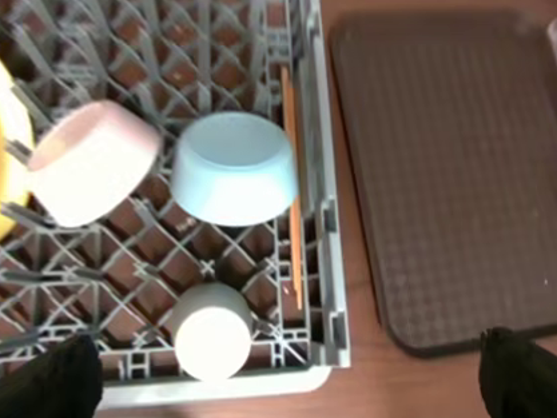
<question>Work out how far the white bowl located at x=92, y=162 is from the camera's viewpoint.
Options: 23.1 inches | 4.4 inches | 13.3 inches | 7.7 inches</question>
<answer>13.3 inches</answer>
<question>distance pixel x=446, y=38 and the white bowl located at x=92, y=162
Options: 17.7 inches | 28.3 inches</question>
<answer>17.7 inches</answer>
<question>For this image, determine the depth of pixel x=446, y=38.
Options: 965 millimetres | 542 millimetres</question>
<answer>542 millimetres</answer>
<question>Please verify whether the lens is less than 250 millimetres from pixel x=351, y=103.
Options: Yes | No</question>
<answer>No</answer>
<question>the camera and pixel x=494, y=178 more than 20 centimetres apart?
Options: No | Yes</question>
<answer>Yes</answer>
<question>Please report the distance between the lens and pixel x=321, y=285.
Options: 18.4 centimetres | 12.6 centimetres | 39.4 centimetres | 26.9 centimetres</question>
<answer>39.4 centimetres</answer>
